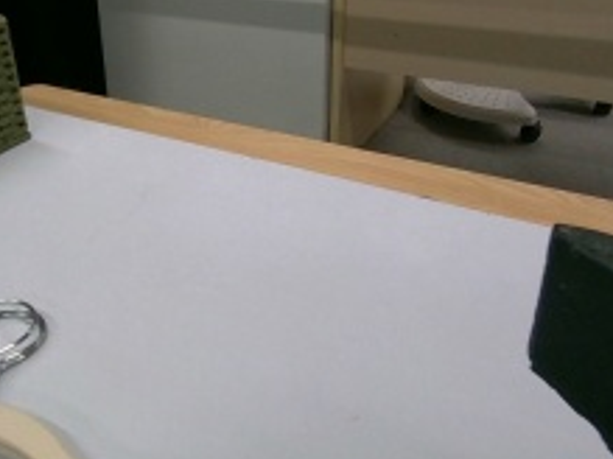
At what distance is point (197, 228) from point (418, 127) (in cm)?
163.1

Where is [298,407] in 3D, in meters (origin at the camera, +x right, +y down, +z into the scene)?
(-0.005, 0.089, 0.313)

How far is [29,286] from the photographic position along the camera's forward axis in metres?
0.383

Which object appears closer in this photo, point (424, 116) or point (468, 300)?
point (468, 300)

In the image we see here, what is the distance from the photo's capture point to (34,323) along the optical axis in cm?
35.1

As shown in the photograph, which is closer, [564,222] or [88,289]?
[88,289]

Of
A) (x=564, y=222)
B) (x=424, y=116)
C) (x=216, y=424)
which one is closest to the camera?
(x=216, y=424)

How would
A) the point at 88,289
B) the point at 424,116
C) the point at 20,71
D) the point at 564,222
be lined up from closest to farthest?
1. the point at 88,289
2. the point at 564,222
3. the point at 20,71
4. the point at 424,116

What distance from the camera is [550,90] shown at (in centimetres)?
141.6

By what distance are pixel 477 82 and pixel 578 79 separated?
0.202m

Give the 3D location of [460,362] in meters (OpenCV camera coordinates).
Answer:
(0.080, 0.071, 0.344)

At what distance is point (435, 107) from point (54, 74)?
116.0 centimetres

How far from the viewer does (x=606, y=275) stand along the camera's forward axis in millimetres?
89

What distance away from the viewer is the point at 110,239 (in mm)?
432

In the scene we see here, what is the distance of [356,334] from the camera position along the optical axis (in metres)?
0.358

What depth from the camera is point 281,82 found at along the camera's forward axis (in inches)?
64.76

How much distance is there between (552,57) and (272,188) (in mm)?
1091

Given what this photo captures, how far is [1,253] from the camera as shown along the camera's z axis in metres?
0.414

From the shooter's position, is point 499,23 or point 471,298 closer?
point 471,298

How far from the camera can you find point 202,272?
1.317 ft

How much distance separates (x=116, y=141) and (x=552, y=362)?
531 mm

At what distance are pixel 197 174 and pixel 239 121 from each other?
1.276 m

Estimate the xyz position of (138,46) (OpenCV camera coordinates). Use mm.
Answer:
(-503, -551, 1757)
